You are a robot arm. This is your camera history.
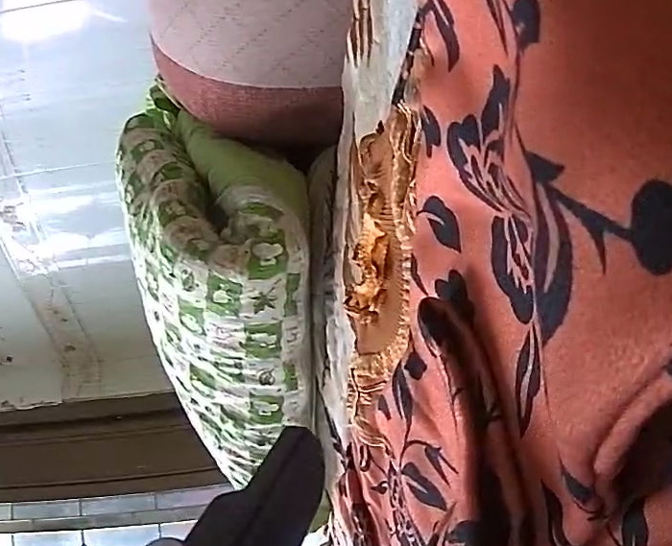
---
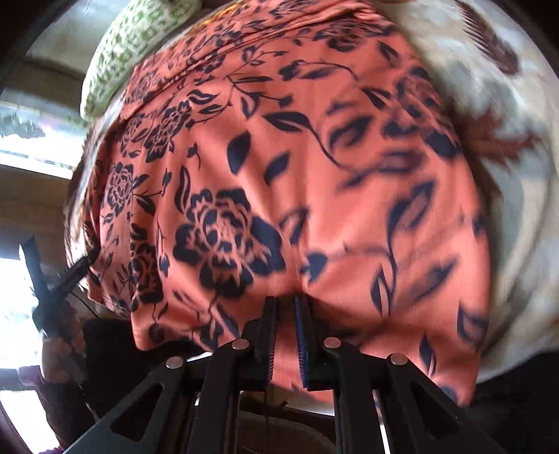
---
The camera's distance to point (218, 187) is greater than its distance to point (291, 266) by 2 cm.
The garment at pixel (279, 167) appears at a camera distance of 12 cm.
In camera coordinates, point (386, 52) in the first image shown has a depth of 30 cm.
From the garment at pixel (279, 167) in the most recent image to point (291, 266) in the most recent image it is 6 cm.
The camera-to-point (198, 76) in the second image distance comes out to 18 cm.
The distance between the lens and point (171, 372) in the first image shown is 62 cm.
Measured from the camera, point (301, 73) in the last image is 12 cm away.
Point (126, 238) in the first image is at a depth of 103 cm.
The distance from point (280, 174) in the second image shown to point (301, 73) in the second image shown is 8 cm.
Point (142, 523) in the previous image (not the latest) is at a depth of 116 cm.
